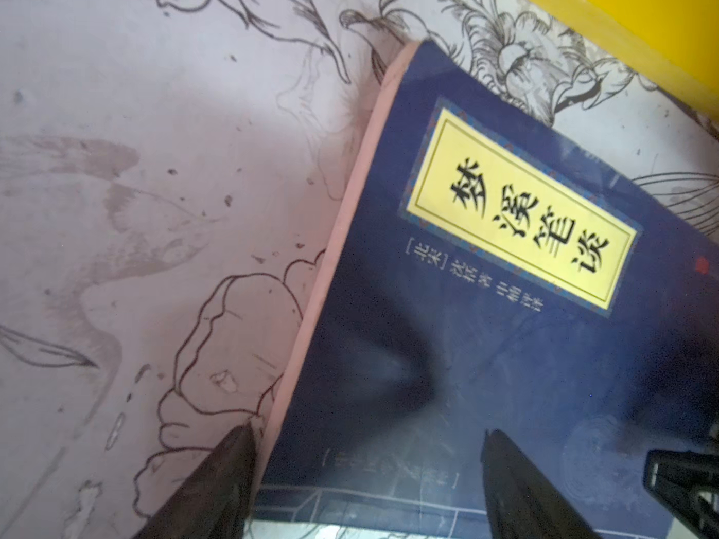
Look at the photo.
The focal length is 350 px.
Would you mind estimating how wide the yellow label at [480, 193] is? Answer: 31 mm
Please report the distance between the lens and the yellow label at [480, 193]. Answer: 108 mm
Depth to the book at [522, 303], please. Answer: 117 mm
